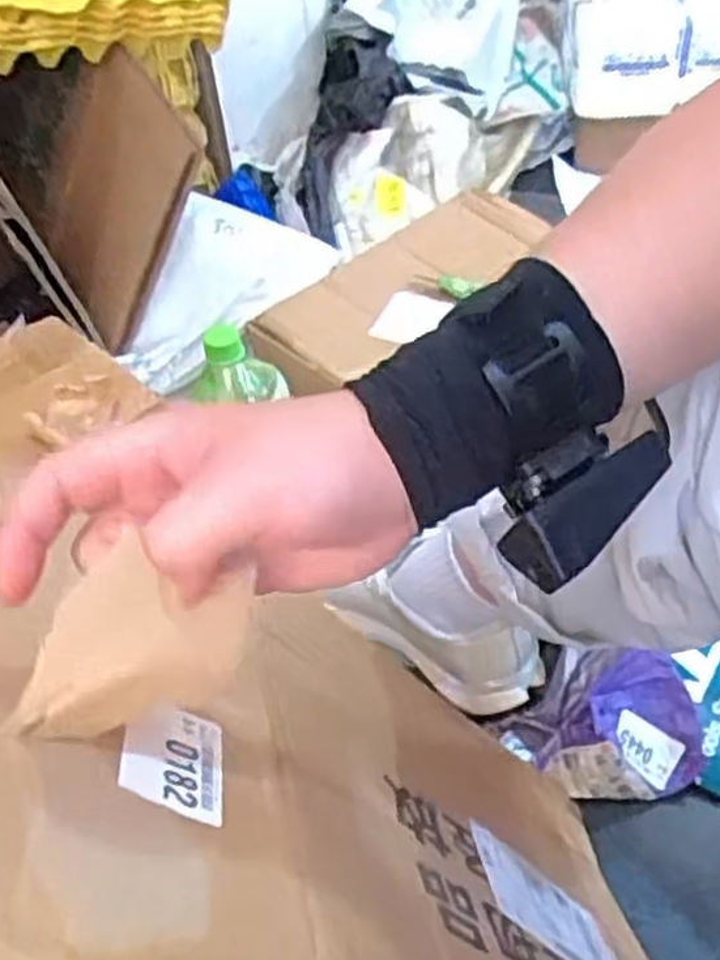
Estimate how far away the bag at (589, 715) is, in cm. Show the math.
Edges: (498, 728), (703, 727)
Real span ≈ 16.7 cm
Span in the image = √((703 − 498)² + (728 − 727)²) = 205 px
Focal length ≈ 940 px
Depth = focal length × real span ÷ span in the image = 940 × 16.7 ÷ 205 = 76.6 cm
